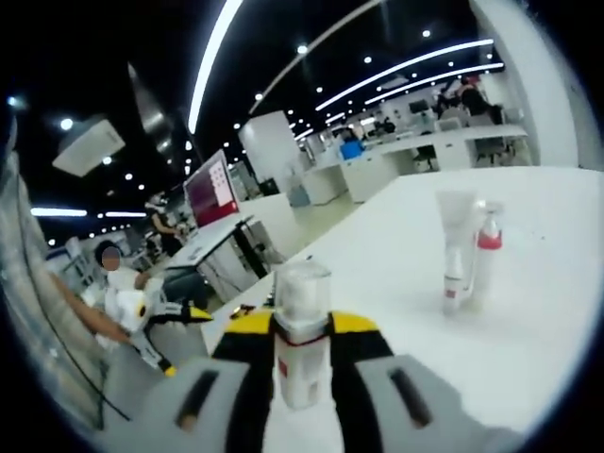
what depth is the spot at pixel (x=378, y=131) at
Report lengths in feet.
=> 15.9 feet
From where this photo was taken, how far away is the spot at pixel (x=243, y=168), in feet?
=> 17.0 feet
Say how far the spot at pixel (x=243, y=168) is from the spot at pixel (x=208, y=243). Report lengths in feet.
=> 16.7 feet
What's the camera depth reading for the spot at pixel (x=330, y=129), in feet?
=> 16.7 feet
